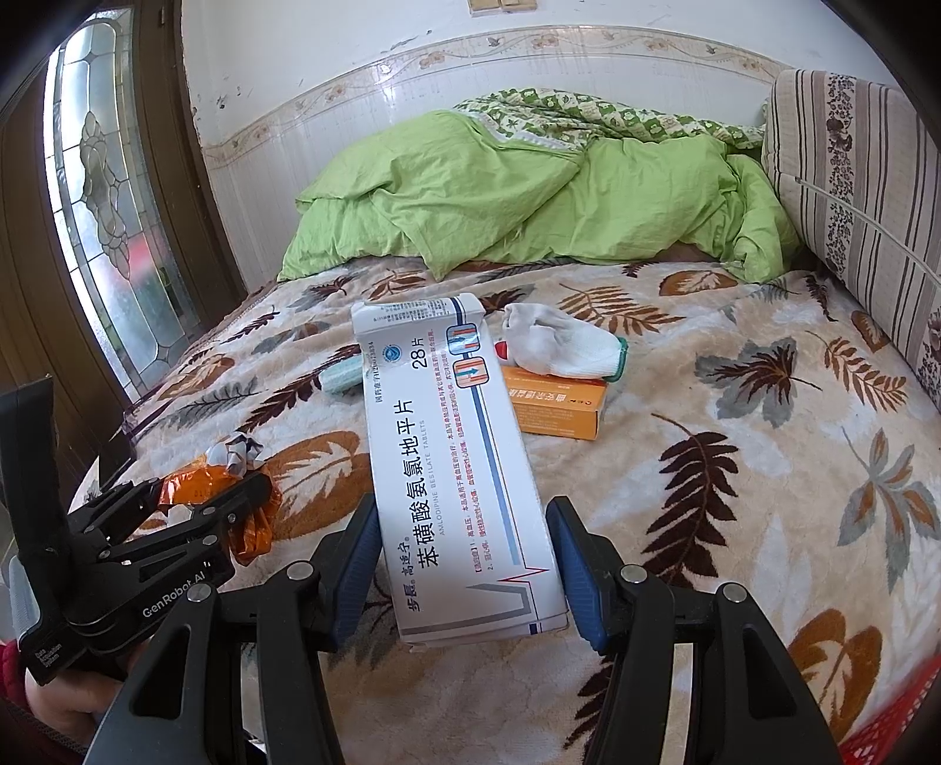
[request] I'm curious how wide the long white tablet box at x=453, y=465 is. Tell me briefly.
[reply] To fit around the long white tablet box at x=453, y=465, the fingers should spread 2.0 inches.
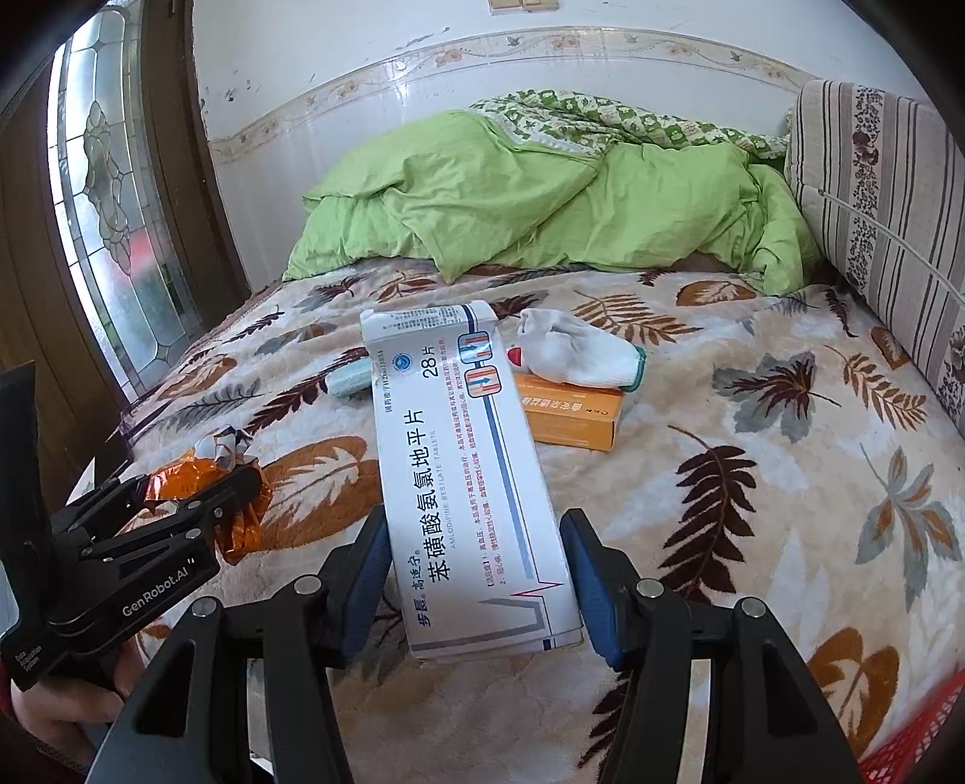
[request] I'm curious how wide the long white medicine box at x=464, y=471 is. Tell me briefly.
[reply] To fit around the long white medicine box at x=464, y=471, the fingers should spread 2.0 inches.
